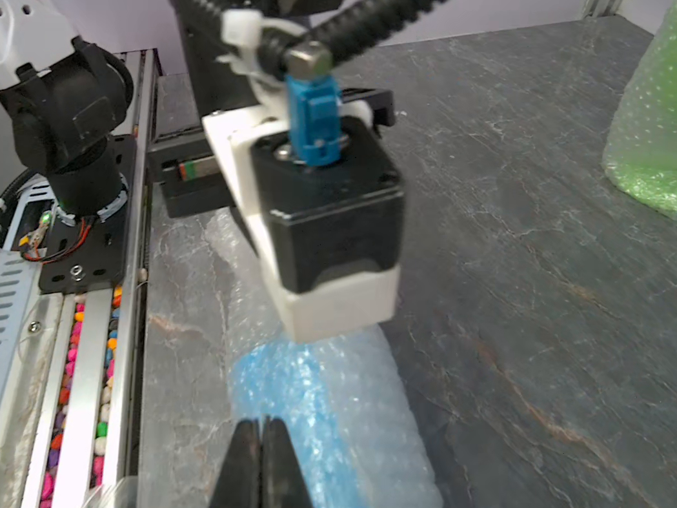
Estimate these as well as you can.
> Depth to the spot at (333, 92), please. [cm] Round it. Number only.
9
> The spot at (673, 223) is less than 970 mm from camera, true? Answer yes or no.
yes
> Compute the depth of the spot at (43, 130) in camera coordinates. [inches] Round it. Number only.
11
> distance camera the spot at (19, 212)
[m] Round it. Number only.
0.38
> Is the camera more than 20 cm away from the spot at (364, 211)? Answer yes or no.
no
